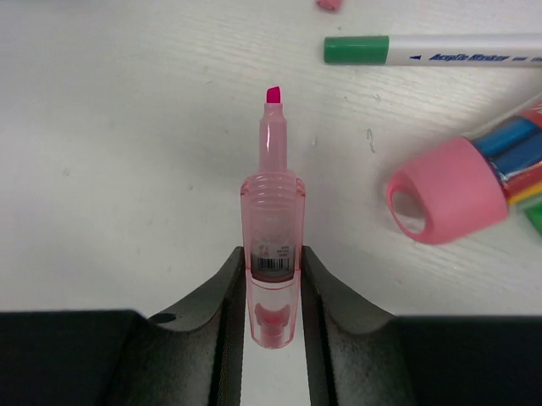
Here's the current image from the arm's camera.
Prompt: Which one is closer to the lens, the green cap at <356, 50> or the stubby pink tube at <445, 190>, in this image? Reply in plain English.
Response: Of the green cap at <356, 50> and the stubby pink tube at <445, 190>, nearest the camera position is the stubby pink tube.

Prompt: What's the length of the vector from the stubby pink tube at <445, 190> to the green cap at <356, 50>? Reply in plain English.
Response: As the crow flies, the stubby pink tube at <445, 190> to the green cap at <356, 50> is 7.9cm.

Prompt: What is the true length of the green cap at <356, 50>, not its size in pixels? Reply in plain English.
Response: The longest side of the green cap at <356, 50> is approximately 3.0cm.

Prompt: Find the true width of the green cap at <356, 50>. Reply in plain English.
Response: Side to side, the width of the green cap at <356, 50> is about 1.2cm.

